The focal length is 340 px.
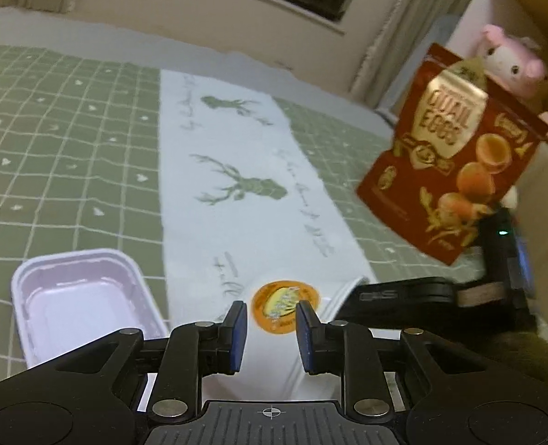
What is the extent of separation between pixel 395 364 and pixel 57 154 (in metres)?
0.46

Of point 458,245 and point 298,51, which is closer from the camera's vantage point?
point 458,245

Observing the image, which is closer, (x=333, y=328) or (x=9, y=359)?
(x=333, y=328)

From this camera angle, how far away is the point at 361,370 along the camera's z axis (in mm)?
74

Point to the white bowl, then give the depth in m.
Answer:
(86, 312), 0.259 m

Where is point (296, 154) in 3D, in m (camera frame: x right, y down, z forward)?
(0.045, -0.133, 0.665)

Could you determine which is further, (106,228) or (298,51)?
(298,51)

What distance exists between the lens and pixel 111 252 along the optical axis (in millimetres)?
281

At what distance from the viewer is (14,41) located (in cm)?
57.0

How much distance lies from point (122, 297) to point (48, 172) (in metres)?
0.20

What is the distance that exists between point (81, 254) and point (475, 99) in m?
0.63

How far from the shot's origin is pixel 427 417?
0.174 ft

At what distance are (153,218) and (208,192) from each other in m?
0.10

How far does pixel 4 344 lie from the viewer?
0.652ft

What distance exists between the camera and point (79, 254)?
0.26 m

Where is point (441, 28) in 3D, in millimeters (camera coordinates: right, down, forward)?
(1003, -1166, 1625)

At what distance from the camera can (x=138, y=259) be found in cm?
33.0

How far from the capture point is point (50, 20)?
0.76 m
